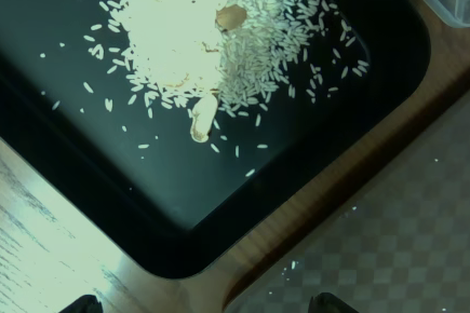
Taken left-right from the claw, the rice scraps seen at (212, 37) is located 5 millimetres right.
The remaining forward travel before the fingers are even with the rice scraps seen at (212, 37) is 139 millimetres.
